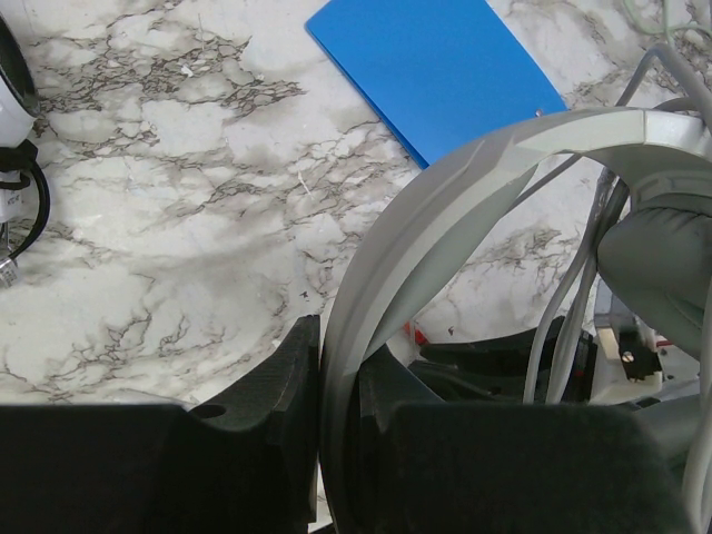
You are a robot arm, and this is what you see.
estimated depth of the spot at pixel (67, 372) (centimetres) = 31.0
camera proximity the spot at pixel (466, 340) vs the spot at pixel (635, 326) = spot at pixel (635, 326)
the spot at pixel (490, 21) vs the spot at pixel (481, 445) nearer = spot at pixel (481, 445)
